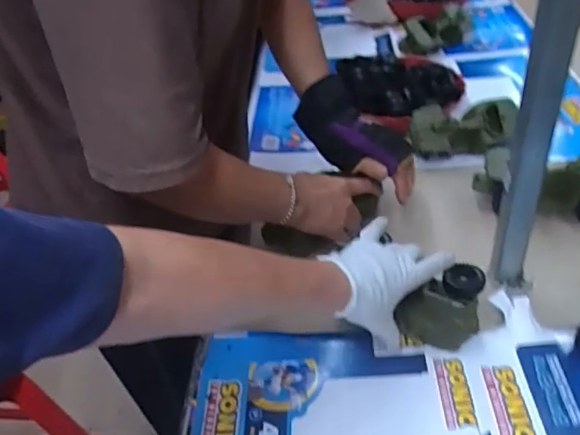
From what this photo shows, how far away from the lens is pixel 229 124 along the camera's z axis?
29.72 inches

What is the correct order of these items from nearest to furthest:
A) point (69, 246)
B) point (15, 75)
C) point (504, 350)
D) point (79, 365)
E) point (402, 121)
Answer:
1. point (69, 246)
2. point (15, 75)
3. point (504, 350)
4. point (402, 121)
5. point (79, 365)

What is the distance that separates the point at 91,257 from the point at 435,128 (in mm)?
651

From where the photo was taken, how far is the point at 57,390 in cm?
130.7

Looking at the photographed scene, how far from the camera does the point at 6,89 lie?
0.537 m

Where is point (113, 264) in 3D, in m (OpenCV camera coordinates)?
(-0.103, 0.027, 0.319)

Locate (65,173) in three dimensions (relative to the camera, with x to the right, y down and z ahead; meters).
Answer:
(-0.234, -0.046, 0.574)

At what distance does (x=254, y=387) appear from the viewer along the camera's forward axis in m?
0.588

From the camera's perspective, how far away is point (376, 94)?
93.1cm

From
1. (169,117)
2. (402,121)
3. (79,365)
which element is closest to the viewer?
(169,117)

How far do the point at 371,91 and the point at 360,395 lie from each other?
555 mm

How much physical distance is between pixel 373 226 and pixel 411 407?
19.0 cm

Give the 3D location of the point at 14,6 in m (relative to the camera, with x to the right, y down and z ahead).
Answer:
(-0.217, -0.167, 0.436)

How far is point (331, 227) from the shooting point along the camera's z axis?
2.234ft

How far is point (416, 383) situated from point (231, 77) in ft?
1.372

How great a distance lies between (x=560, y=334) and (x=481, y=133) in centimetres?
36.3

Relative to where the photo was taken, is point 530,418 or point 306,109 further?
point 306,109

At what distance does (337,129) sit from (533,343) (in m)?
0.354

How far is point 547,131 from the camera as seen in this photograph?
52.6cm

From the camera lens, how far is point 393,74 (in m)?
0.962

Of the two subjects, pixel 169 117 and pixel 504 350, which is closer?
pixel 169 117

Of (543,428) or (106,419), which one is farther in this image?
(106,419)

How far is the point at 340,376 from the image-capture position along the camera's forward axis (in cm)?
59.0
